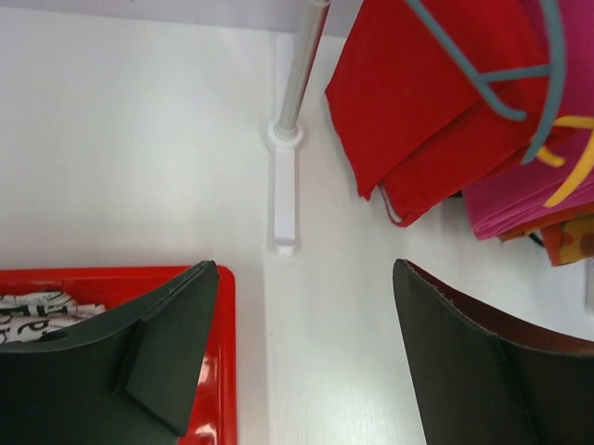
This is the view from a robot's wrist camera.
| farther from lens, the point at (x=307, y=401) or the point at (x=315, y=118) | the point at (x=315, y=118) |
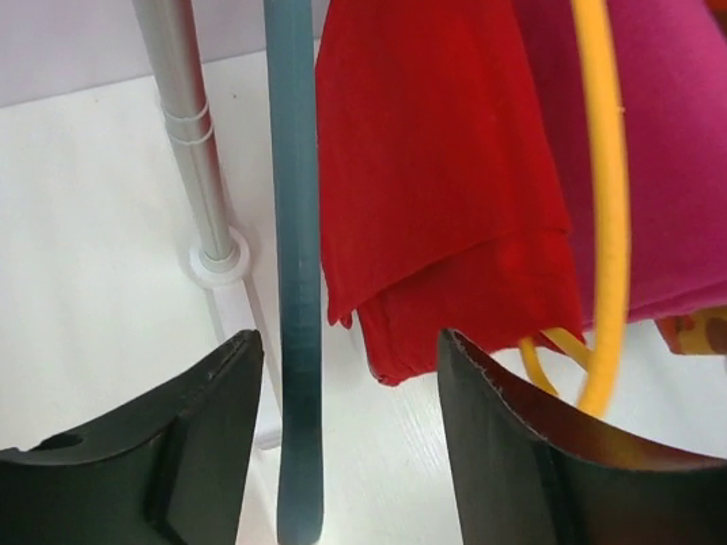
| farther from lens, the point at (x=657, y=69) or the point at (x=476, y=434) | the point at (x=657, y=69) |
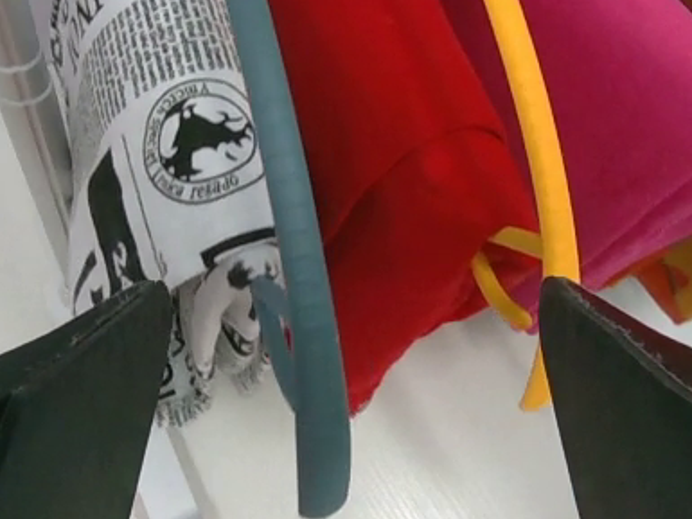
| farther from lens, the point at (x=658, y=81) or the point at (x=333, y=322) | the point at (x=658, y=81) |
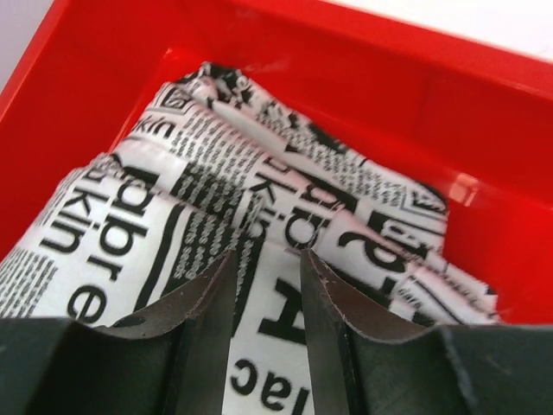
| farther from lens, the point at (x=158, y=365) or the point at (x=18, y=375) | the point at (x=158, y=365) |
